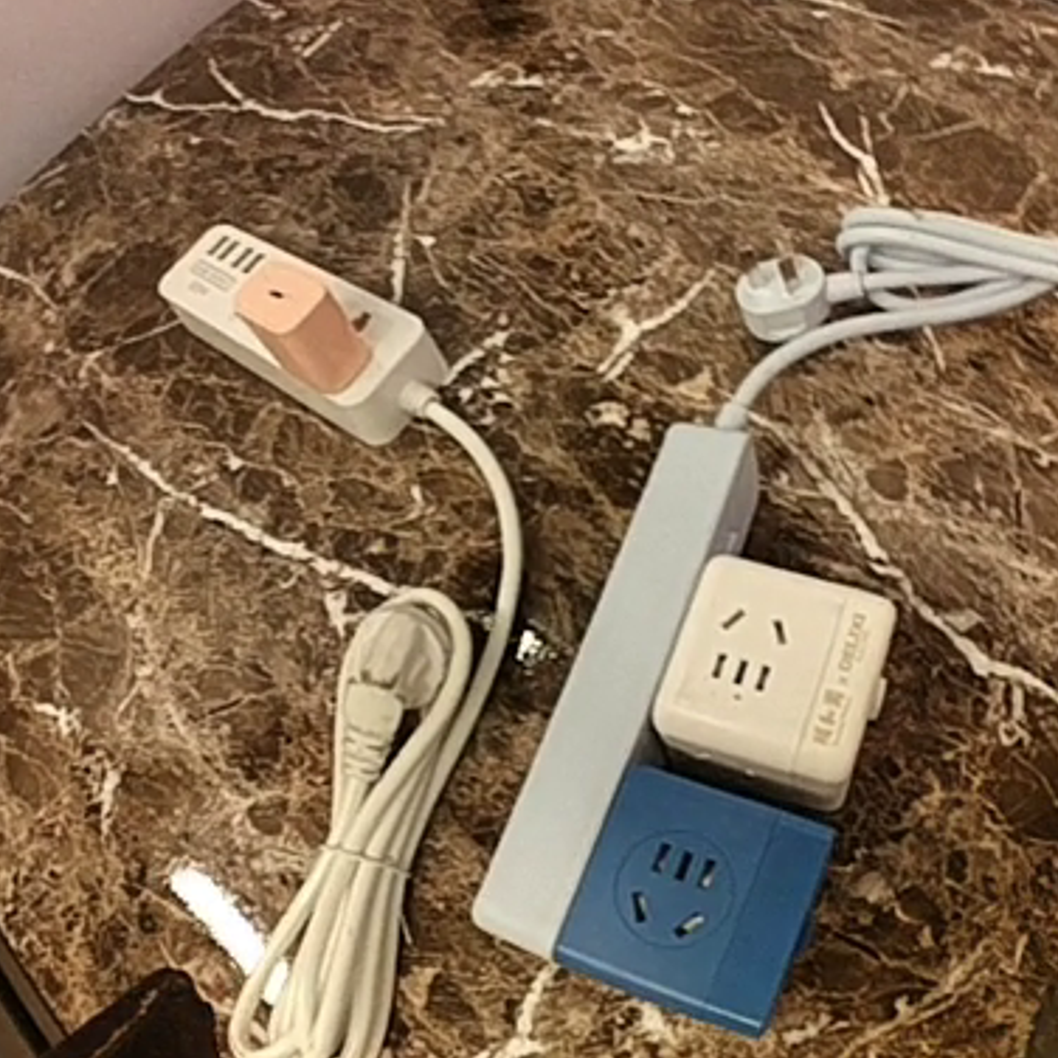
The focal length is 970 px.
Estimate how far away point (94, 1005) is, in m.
0.305
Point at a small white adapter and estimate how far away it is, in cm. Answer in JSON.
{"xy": [775, 676], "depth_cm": 26.1}
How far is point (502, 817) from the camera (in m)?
0.315
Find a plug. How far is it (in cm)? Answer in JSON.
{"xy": [780, 296], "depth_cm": 36.2}
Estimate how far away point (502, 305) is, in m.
0.413
